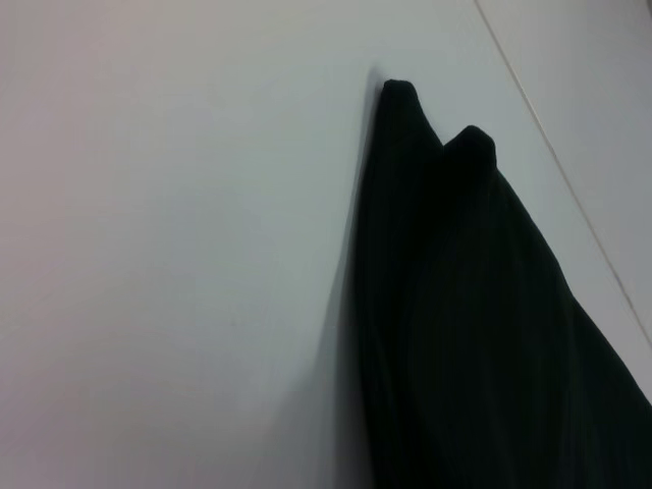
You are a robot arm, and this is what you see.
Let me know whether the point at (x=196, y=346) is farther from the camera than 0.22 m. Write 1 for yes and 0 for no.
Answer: 0
